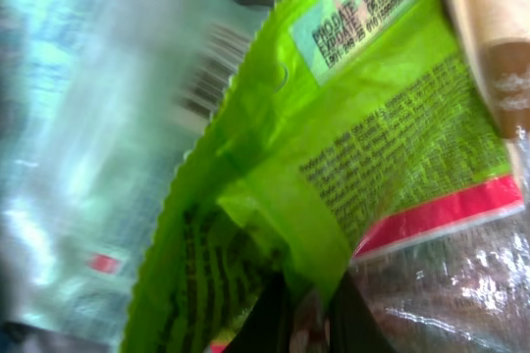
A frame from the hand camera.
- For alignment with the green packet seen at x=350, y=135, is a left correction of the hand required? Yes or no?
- No
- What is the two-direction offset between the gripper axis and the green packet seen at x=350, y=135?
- Right 16 millimetres, up 38 millimetres
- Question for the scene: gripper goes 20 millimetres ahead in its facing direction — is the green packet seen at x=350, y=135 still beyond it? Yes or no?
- Yes
